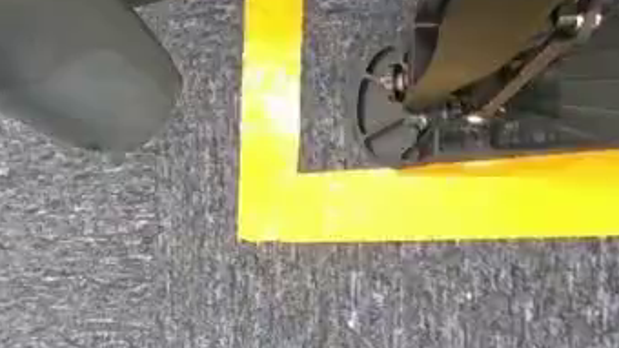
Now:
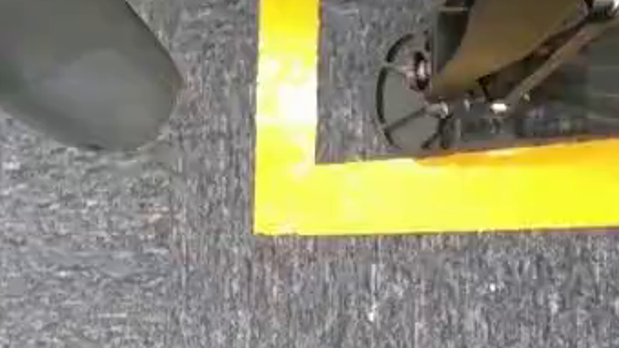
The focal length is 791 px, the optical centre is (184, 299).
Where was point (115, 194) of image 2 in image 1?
[102, 200]
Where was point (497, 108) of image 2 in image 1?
[473, 120]
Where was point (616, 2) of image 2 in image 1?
[579, 21]
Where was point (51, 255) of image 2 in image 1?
[39, 261]
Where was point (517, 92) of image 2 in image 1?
[493, 104]
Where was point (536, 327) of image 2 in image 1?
[511, 335]
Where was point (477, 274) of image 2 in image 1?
[454, 282]
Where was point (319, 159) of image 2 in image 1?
[302, 167]
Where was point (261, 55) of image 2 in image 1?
[245, 65]
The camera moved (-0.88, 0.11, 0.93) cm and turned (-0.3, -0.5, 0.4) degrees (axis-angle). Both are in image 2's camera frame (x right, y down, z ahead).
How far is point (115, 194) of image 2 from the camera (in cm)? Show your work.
Same point in image 1: (102, 200)
Lens distortion: small
Without the rotation = (102, 200) rotated by (0.3, 0.5, -0.4) degrees = (108, 196)
Shift in x = 108 - 115 = -7 px, too small to triangulate
Estimated depth: about 79.8 cm
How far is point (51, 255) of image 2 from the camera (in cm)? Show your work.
Same point in image 1: (39, 261)
Lens distortion: small
Without the rotation = (39, 261) rotated by (0.3, 0.5, -0.4) degrees = (46, 258)
Shift in x = 46 - 51 = -5 px, too small to triangulate
Estimated depth: about 85.0 cm
